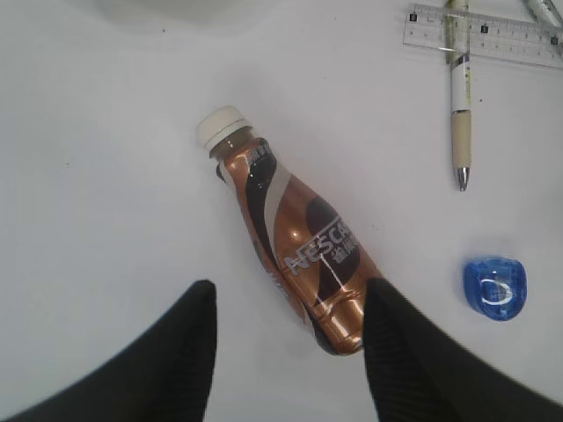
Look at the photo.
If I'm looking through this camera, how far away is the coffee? 9.7 inches
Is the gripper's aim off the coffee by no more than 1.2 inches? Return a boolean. false
